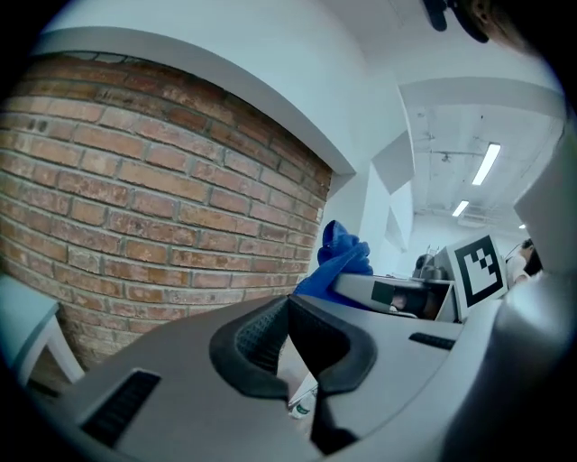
1. Which of point (191, 154) and point (196, 300) is the camera farther from?
Options: point (191, 154) | point (196, 300)
point (196, 300)
2. So how far is point (196, 300) from point (339, 122)?
Options: 66 in | 30 in | 14 in | 141 in
30 in
3. Looking at this photo, is point (308, 172) or point (220, 299) farther from where the picture was taken?
Options: point (308, 172) | point (220, 299)
point (308, 172)
4. Please tell me the depth of point (253, 232) as seen from the camera.
Options: 17 in | 29 in
17 in
